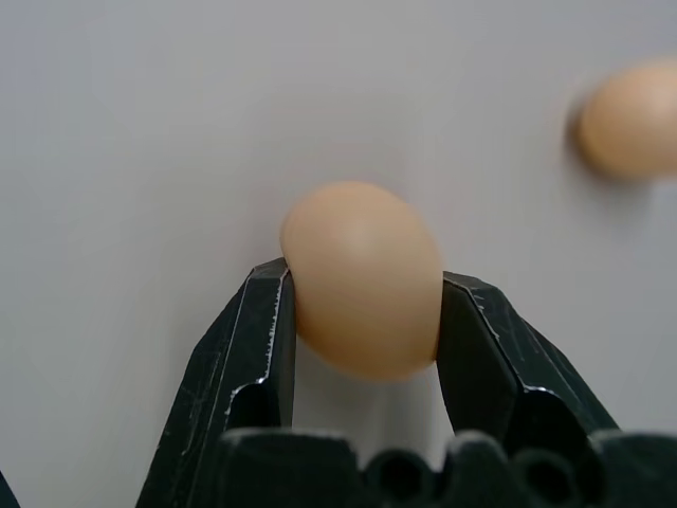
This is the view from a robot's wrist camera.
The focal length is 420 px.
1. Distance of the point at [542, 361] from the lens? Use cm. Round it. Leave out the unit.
6
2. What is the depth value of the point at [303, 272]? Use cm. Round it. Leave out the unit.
9
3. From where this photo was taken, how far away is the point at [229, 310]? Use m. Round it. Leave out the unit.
0.07
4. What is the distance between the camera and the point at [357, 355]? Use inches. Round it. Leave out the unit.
3
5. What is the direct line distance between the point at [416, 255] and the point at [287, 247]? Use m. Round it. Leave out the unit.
0.03
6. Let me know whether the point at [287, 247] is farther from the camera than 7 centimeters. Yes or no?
Yes
